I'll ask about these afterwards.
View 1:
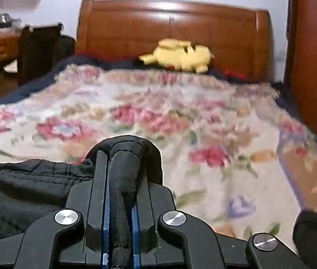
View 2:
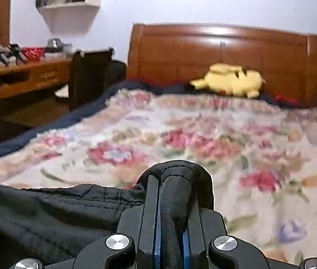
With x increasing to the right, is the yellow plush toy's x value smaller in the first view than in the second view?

yes

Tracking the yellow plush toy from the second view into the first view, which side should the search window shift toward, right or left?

left

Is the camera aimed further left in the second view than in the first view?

yes

